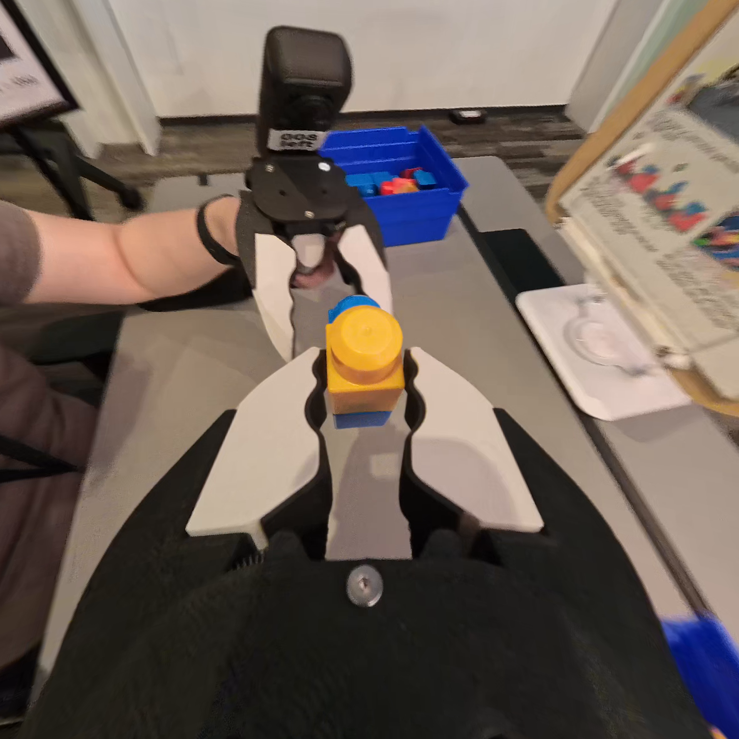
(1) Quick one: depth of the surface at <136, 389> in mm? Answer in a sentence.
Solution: From the lens, the surface at <136, 389> is about 390 millimeters away.
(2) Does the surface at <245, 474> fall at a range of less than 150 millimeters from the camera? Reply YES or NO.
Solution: YES
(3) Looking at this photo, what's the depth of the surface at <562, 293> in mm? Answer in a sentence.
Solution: The estimated depth of the surface at <562, 293> from the camera is 507 millimeters.
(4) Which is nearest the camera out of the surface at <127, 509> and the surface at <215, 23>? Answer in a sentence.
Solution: In the depth comparison of the surface at <127, 509> and the surface at <215, 23>, the closer one is the surface at <127, 509>.
